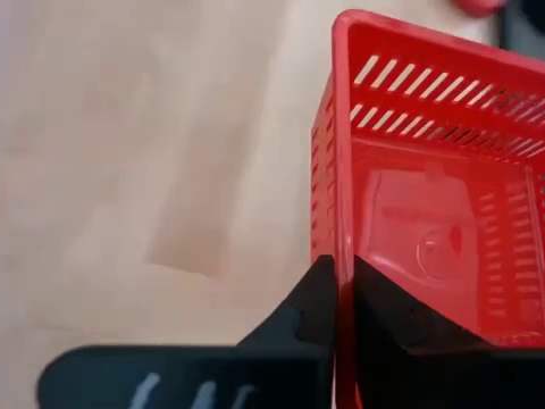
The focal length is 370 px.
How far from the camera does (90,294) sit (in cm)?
21.3

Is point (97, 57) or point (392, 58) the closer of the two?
point (392, 58)

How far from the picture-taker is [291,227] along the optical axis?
27.9cm

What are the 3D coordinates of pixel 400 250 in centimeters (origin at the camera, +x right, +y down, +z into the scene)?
(6.3, 2.2, 17.4)

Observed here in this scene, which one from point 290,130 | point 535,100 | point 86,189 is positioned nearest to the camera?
point 535,100

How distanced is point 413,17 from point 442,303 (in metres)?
0.36

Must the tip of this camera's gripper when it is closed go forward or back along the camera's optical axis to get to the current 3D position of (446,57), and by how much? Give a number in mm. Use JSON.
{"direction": "forward", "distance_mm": 21}

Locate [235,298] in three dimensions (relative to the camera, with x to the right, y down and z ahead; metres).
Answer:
(-0.024, 0.063, 0.249)

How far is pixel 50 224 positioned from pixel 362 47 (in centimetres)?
18.8

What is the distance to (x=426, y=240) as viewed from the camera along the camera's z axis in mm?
179

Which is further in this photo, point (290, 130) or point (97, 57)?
point (290, 130)

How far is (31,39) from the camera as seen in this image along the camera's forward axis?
0.23 metres

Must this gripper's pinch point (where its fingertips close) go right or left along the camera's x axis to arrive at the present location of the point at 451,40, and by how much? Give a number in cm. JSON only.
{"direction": "right", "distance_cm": 4.4}

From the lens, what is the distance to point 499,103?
15.4cm

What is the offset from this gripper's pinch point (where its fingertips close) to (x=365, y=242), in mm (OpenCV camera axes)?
(25, -2, 63)

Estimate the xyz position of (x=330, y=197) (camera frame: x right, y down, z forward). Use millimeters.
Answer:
(17, -2, 107)

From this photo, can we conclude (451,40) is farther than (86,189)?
No

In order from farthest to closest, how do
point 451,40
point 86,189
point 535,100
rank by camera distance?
point 86,189, point 535,100, point 451,40

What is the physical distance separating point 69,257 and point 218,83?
154mm

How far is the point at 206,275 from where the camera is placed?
0.24 m

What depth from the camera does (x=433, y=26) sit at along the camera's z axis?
0.42m

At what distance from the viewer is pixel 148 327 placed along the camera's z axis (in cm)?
22.2

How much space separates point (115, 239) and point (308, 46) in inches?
8.95

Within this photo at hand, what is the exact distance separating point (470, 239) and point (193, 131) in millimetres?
189

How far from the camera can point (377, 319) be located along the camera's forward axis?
0.221 ft

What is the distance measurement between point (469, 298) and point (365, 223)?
68mm

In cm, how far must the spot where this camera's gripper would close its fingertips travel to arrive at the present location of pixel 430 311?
4.2
